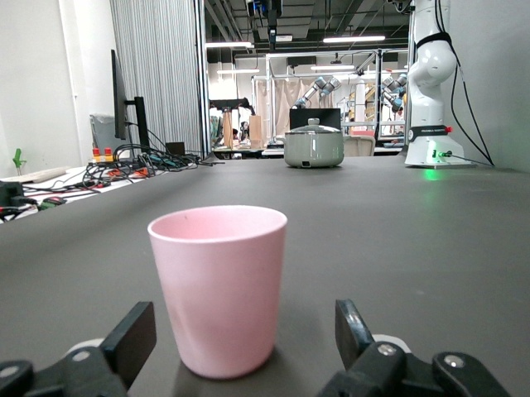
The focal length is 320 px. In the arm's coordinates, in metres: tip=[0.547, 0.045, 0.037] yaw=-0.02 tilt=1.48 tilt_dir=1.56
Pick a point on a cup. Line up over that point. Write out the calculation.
Cup: at (218, 286)
Going straight down, the gripper lands at: (247, 322)
Error right in the picture ≈ -0.013 m
Error up in the picture ≈ -0.008 m (measured in the arm's xy plane; from this camera angle, the point appears above the landing spot)
Picture right, in the arm's axes = (cos(yaw), sin(yaw)) = (cos(-0.02), sin(-0.02)) = (1.000, -0.020)
Picture up, in the arm's axes = (-sin(yaw), cos(yaw)) = (0.020, 1.000)
Move = error right * picture right + error up * picture up = -0.013 * (1.000, -0.020) + (-0.008) * (0.020, 1.000) = (-0.013, -0.008) m
Target = tip + move = (0.547, 0.045) + (-0.013, -0.008) = (0.534, 0.037) m
Length of the move = sqrt((-0.013)^2 + (-0.008)^2) = 0.015 m
Already lined up (within 0.02 m)? 0.015 < 0.02, so yes
